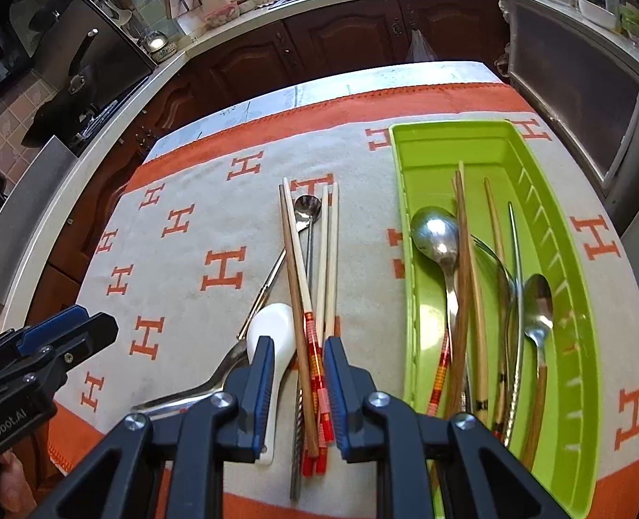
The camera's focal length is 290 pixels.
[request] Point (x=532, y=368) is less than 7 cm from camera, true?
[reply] no
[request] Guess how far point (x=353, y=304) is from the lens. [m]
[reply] 0.20 m
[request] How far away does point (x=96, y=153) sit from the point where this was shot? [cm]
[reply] 43 cm
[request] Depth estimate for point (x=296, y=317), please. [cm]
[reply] 20 cm
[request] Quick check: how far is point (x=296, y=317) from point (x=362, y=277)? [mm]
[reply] 57 mm
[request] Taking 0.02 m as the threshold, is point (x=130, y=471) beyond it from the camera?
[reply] yes
